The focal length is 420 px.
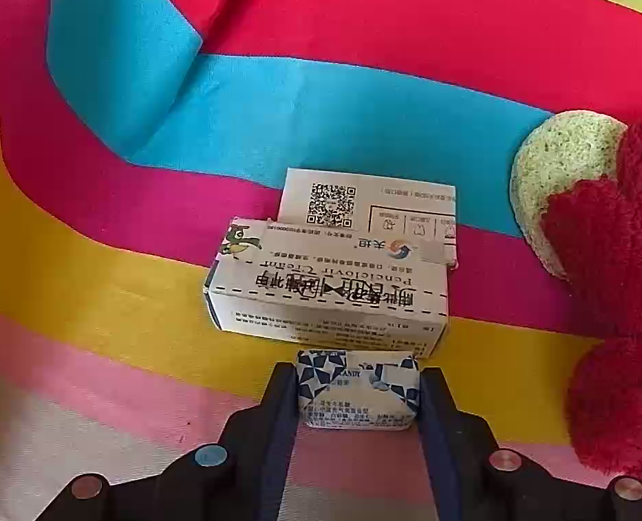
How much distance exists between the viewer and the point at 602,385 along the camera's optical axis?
0.326ft

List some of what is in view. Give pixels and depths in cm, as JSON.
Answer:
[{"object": "flat white carton", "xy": [370, 207], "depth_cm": 14.6}, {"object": "green sponge", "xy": [559, 159], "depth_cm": 14.6}, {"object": "striped cloth", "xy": [88, 139], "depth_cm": 16.1}, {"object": "small blue-and-white wrapped candy", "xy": [358, 390], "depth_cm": 11.2}, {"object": "white medicine box", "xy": [329, 293], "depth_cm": 12.1}]

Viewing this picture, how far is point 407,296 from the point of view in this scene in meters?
0.120

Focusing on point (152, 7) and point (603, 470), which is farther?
point (152, 7)

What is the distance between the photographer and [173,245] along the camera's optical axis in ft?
0.515

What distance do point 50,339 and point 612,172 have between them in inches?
8.85

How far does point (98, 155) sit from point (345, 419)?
15.0cm

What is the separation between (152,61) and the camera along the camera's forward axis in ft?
0.526

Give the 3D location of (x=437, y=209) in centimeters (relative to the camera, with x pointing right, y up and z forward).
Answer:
(4.1, 1.8, 14.6)

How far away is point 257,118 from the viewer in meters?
0.177

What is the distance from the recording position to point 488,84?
16.3 centimetres

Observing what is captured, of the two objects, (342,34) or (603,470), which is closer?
(603,470)

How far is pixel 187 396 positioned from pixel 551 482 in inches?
4.03

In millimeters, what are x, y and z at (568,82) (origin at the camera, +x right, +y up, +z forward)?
(109, 81, 154)

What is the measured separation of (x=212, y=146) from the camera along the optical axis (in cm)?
17.8

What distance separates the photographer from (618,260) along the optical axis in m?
0.110

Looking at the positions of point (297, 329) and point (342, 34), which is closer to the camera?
point (297, 329)

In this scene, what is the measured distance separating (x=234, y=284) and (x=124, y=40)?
0.120 m
